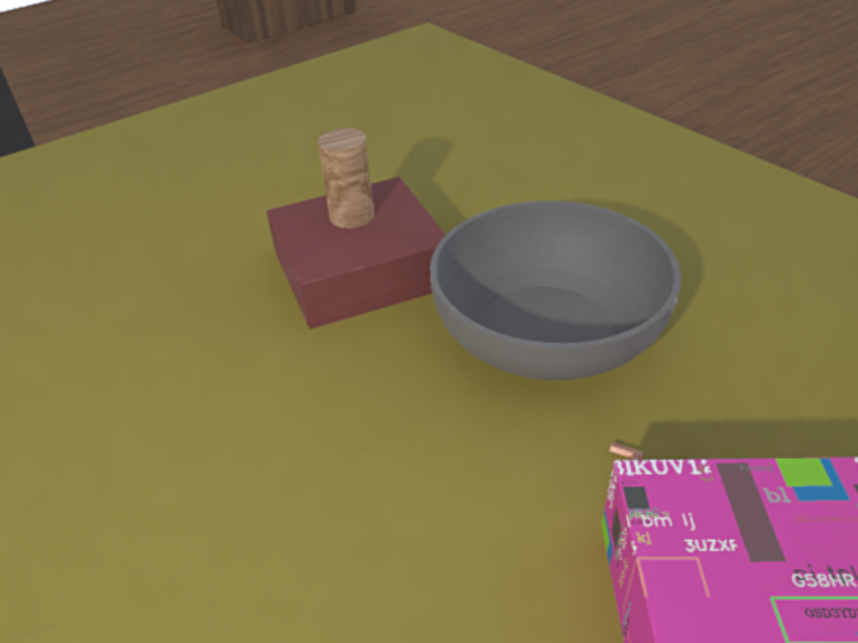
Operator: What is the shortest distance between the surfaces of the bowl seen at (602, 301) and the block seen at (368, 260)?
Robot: 0.6 cm.
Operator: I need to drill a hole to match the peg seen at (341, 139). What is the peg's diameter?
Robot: 2.9 cm.
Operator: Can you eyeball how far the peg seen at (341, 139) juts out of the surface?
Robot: 5.3 cm.
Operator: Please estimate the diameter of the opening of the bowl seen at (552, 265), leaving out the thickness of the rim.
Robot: 12.4 cm.
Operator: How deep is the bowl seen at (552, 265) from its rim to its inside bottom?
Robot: 4.3 cm.
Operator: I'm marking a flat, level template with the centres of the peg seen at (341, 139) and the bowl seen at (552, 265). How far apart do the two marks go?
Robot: 14.1 cm.
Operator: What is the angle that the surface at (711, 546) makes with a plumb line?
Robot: 90 degrees.
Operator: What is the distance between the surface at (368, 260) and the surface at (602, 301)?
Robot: 13.9 cm.
